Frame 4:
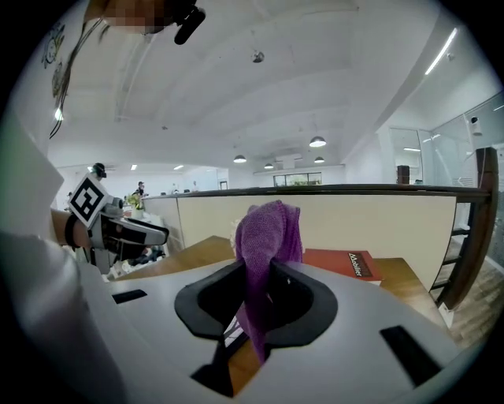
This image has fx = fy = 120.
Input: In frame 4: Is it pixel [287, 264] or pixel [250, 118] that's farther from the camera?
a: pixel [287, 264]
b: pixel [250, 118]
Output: b
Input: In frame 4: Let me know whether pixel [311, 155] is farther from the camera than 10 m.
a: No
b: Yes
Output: a
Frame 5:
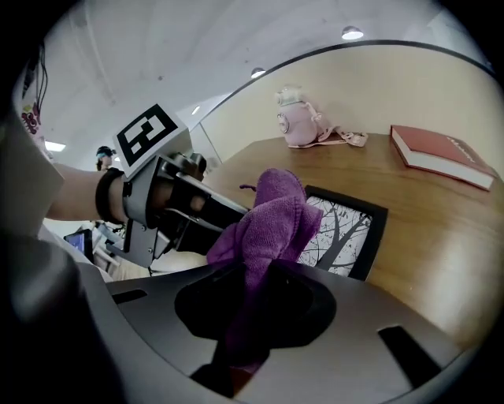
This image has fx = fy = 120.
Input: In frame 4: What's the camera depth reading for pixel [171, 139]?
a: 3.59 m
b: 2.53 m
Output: a
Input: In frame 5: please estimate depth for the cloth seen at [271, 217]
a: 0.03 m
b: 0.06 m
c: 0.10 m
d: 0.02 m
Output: c
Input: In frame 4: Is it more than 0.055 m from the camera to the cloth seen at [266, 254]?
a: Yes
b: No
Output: a
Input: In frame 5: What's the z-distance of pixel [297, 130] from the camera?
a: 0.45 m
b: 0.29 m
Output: b
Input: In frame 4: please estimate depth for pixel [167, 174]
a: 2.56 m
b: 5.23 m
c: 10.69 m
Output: b
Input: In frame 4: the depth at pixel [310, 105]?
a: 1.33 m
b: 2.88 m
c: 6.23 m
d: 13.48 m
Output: b
